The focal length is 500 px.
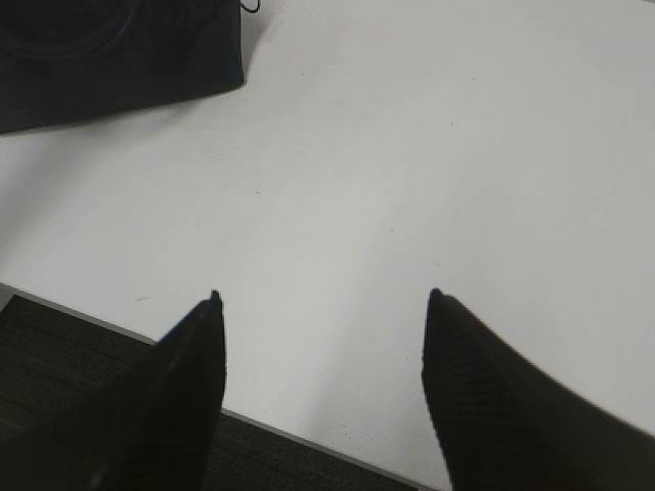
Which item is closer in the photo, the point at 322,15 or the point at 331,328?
the point at 331,328

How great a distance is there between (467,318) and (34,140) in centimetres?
46.2

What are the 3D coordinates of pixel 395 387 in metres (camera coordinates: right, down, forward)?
(0.044, 0.108, 0.339)

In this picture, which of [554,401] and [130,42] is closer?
[554,401]

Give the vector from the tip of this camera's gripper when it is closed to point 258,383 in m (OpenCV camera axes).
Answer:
(-0.047, 0.079, 0.216)

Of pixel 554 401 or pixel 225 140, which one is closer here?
pixel 554 401

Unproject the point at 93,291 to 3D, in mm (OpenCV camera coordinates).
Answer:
(-173, 47, 371)

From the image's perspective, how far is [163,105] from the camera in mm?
480

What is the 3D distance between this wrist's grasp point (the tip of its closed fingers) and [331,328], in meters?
0.244

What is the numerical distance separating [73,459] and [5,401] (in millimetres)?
1431

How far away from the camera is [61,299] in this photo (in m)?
0.366

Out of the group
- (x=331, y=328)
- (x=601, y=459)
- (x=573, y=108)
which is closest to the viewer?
(x=601, y=459)

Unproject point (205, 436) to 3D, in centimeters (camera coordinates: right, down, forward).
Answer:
(-2.5, 4.2, 10.2)

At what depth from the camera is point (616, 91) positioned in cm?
51.5

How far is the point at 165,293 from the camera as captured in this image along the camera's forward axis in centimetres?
37.2

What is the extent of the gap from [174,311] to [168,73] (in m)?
0.218

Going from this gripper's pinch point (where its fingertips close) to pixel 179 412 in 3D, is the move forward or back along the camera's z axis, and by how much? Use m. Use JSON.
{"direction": "back", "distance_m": 0.034}

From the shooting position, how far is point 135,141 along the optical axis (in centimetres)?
45.4

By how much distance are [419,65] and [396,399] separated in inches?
13.63

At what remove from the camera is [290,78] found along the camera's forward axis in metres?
0.510

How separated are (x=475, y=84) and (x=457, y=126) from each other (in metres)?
0.065

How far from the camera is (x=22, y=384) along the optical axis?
123.9 cm

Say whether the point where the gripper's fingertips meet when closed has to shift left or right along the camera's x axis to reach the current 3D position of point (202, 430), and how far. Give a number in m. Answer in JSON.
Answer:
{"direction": "left", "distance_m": 0.024}

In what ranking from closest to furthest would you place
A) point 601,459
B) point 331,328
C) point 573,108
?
point 601,459, point 331,328, point 573,108

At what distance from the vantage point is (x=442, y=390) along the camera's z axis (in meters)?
0.108

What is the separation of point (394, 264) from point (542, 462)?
1.082ft

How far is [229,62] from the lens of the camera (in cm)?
48.0
